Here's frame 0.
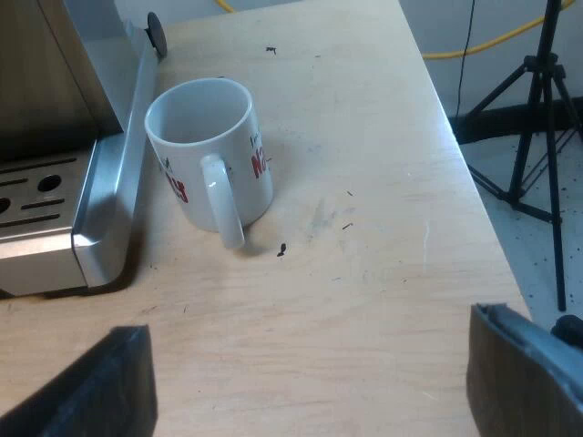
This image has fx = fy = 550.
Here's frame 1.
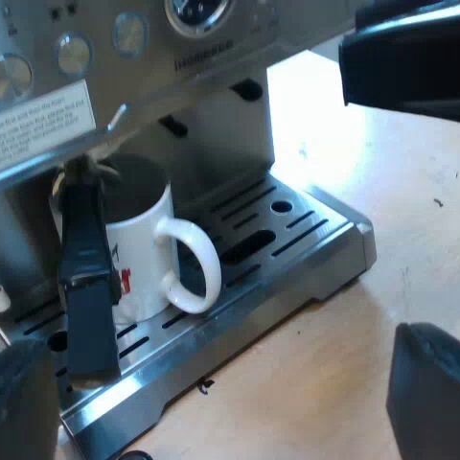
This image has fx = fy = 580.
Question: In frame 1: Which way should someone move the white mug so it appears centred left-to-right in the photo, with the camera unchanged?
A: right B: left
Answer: A

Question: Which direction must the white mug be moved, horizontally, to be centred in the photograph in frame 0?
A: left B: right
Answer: B

